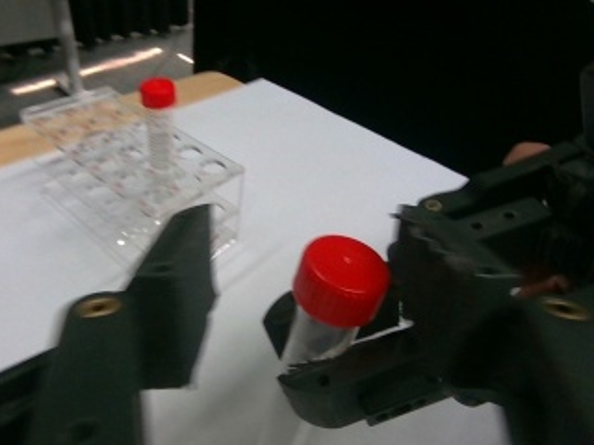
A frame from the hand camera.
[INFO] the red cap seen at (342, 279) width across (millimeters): 20
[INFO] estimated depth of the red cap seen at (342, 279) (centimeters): 9
